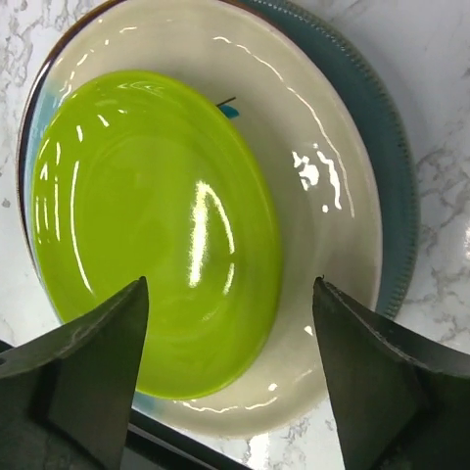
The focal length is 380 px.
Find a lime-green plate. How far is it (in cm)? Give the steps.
Pixel: (151, 190)
Endpoints: (110, 73), (200, 396)
Size in the image = √((200 - 110)² + (396 - 73)²) = 335 px
True size ≈ 14.7 cm
Depth = focal length × true size / size in the image = 380 × 14.7 / 335 = 16.7 cm
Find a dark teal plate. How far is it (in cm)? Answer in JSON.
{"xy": [357, 83], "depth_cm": 15.4}
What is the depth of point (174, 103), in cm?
15.6
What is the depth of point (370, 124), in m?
0.155
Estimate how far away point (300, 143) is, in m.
0.142
